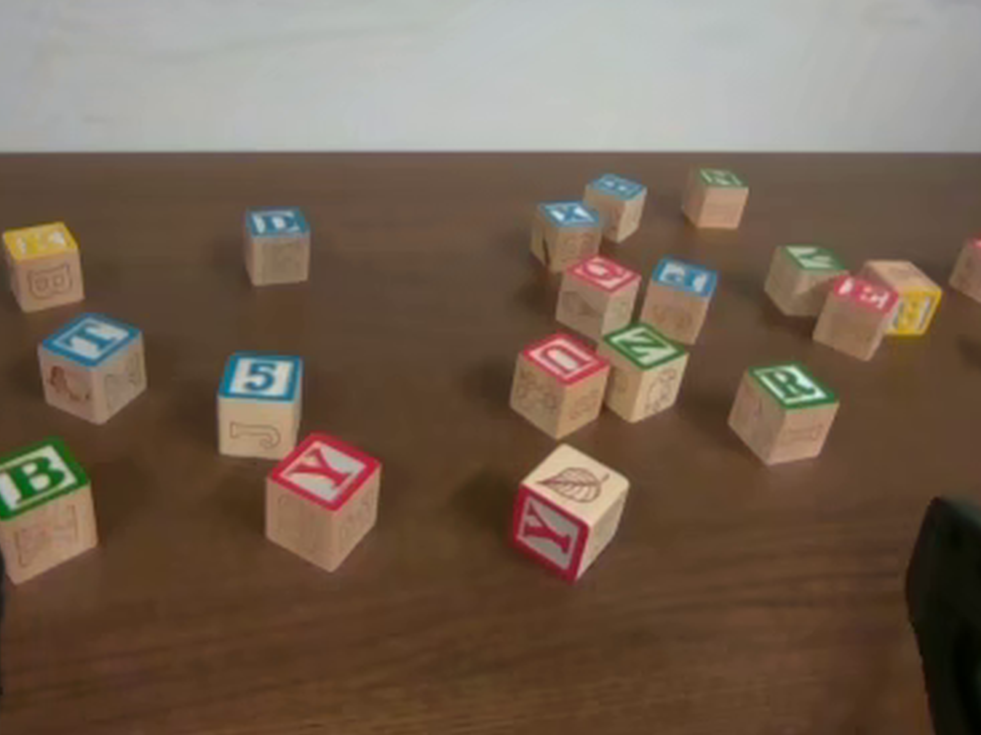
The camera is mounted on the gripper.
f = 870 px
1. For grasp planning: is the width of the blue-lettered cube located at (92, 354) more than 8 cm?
No.
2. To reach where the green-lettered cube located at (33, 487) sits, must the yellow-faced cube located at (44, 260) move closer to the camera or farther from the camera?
Closer.
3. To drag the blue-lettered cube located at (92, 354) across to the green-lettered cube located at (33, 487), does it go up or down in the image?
Down.
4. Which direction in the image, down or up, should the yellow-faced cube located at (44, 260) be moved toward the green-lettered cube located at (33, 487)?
Down.
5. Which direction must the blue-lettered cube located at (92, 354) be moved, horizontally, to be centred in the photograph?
Right.
